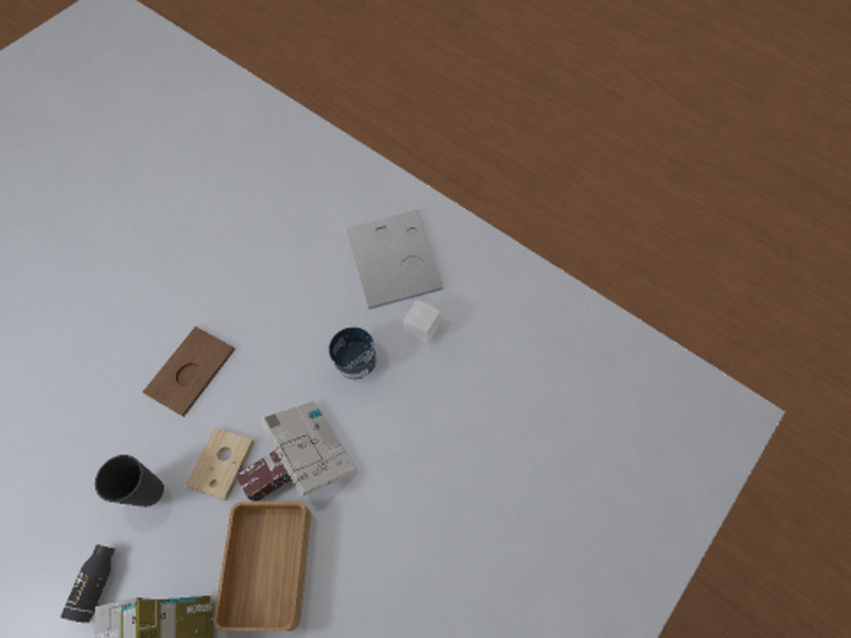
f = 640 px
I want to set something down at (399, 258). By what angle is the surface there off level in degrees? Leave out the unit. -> 4
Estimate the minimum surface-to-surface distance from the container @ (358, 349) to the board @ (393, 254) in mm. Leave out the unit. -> 68
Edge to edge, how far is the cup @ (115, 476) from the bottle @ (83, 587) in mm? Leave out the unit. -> 67
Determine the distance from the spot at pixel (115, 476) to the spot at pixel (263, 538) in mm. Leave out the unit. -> 255
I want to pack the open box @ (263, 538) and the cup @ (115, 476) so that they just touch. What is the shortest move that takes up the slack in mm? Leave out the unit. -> 133
